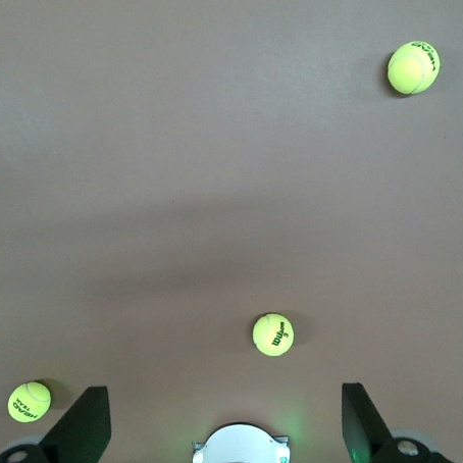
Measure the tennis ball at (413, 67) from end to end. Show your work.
Real span ≈ 6.6 cm
Endpoints: (403, 46), (425, 90)
Span in pixels = sqrt((425 - 403)^2 + (90 - 46)^2) = 49 px
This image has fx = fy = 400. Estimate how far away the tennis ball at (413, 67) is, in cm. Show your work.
Distance = focal length * real span / span in pixels = 400 * 6.6 / 49 = 53.9 cm
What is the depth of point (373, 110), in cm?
59.3
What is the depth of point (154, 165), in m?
0.624
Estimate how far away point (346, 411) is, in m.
0.145
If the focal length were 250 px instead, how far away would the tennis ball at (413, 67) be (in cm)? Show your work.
Distance = focal length * real span / span in pixels = 250 * 6.6 / 49 = 33.7 cm
